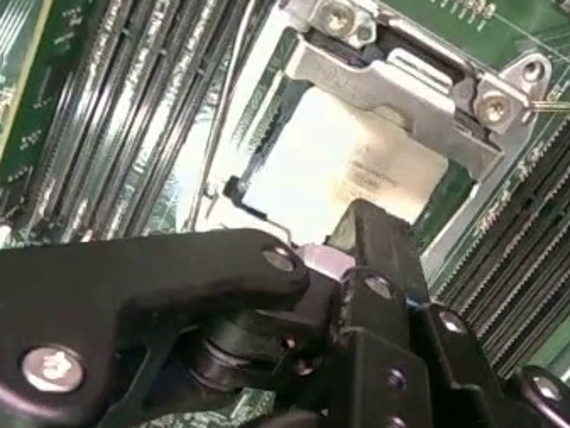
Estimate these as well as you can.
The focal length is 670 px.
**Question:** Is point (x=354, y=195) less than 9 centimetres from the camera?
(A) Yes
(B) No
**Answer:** (B)

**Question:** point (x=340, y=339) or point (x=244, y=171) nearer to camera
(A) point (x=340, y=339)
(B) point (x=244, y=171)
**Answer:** (A)

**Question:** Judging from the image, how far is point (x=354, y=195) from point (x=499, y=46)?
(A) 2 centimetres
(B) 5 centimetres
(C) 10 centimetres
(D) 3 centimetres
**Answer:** (B)

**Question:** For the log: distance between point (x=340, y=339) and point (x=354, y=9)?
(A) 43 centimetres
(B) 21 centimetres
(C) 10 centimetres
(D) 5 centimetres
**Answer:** (C)

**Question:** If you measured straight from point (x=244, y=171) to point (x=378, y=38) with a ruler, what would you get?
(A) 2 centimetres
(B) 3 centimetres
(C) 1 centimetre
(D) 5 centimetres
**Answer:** (D)

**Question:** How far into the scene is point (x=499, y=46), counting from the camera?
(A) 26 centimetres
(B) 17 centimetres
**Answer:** (B)

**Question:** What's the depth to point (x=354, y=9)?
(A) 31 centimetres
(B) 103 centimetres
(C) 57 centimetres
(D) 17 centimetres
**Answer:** (D)

